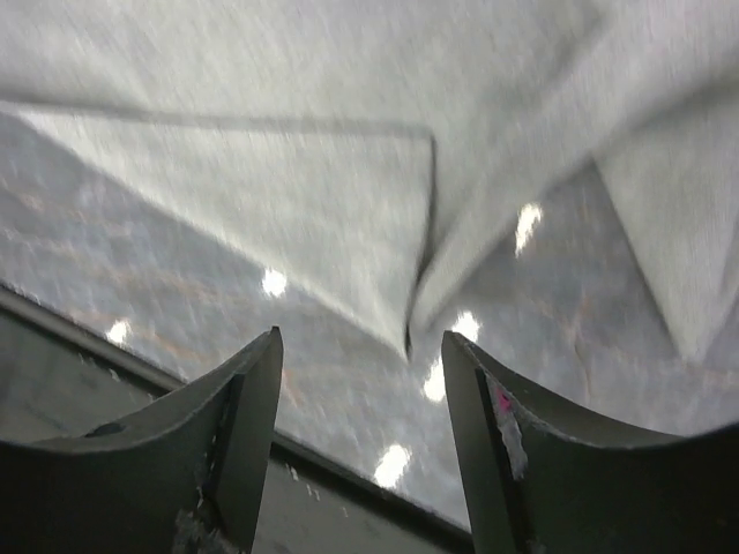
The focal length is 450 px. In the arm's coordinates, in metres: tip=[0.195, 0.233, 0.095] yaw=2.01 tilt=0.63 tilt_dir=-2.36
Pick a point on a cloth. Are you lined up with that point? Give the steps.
Cloth: pixel (281, 124)
Going straight down, the gripper lands at: (403, 274)
Gap right in the picture ≈ -0.061 m
Gap up in the picture ≈ 0.073 m
Picture right, in the arm's axes = (cos(yaw), sin(yaw)) = (cos(2.01), sin(2.01)) = (-0.425, 0.905)
Picture up, in the arm's axes = (-sin(yaw), cos(yaw)) = (-0.905, -0.425)
Move = gap right * picture right + gap up * picture up = -0.061 * (-0.425, 0.905) + 0.073 * (-0.905, -0.425) = (-0.040, -0.086) m
Target = tip + move = (0.195, 0.233) + (-0.040, -0.086) = (0.155, 0.147) m
Length of the move = sqrt((-0.040)^2 + (-0.086)^2) = 0.095 m
Lined up (within 0.02 m)? 0.095 >= 0.02, so no
